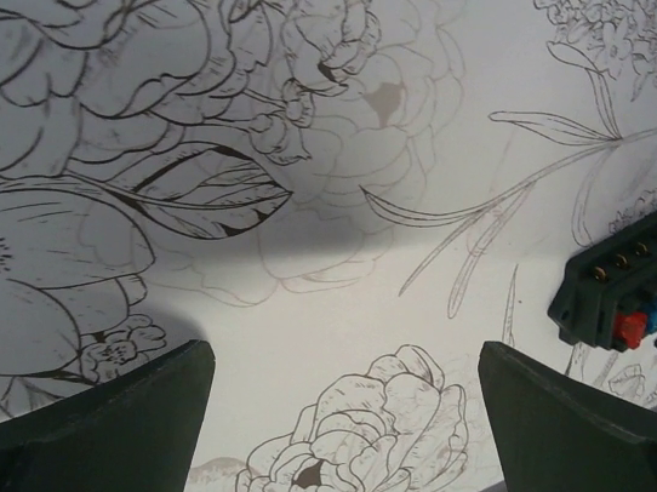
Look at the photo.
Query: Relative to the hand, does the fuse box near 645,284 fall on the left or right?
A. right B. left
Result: A
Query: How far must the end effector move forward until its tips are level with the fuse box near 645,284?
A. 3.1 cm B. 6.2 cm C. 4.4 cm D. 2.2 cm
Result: B
